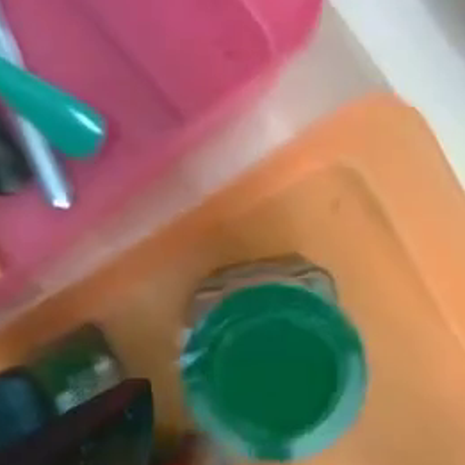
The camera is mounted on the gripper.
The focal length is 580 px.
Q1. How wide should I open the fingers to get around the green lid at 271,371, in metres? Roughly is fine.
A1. 0.04m, roughly.

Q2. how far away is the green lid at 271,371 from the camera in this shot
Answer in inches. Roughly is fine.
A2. The depth is 5in.

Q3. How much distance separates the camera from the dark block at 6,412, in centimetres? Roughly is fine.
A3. It's 16cm away.

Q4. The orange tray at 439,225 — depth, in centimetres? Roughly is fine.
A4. Estimated at 25cm.

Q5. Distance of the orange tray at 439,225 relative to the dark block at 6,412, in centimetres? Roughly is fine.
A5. I get 18cm.

